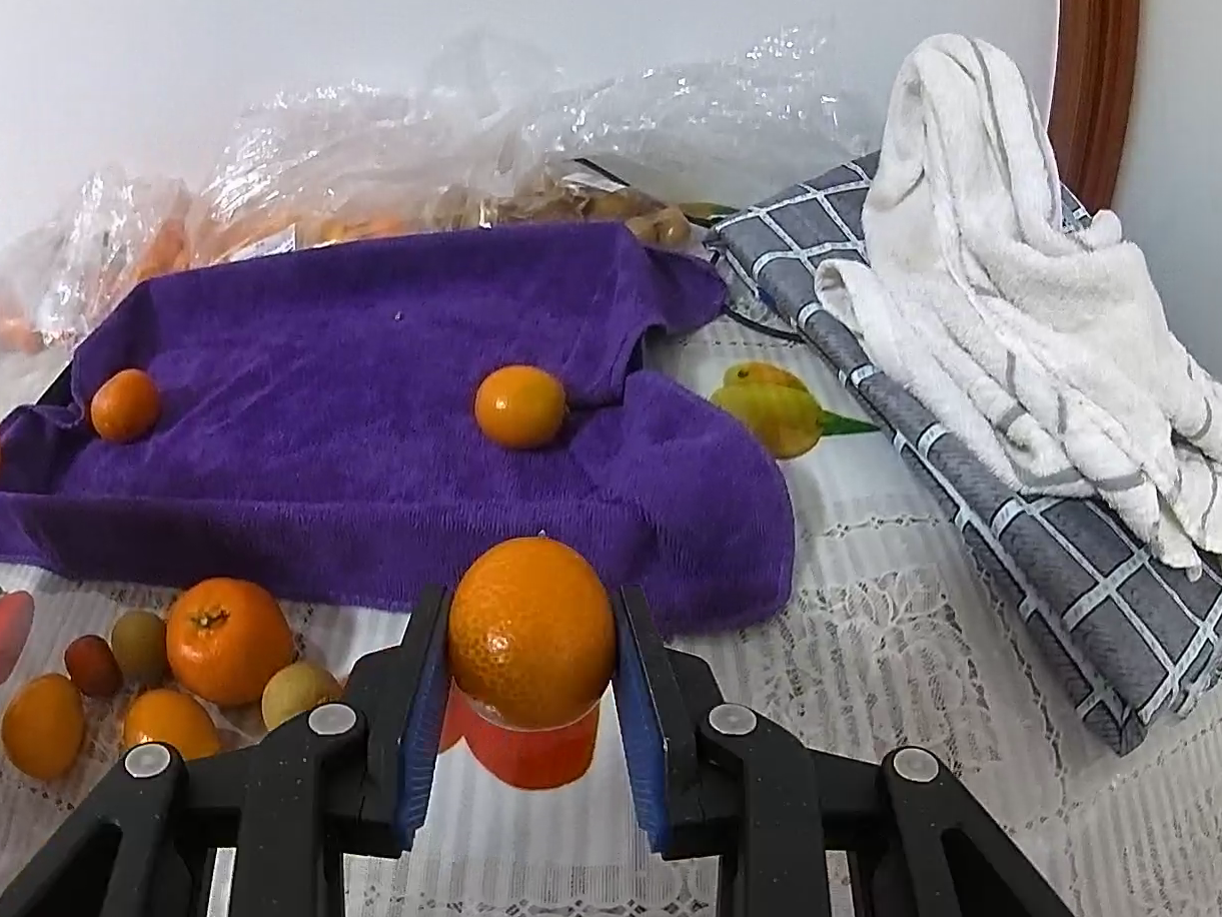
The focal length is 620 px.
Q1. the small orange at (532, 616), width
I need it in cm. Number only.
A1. 2.9

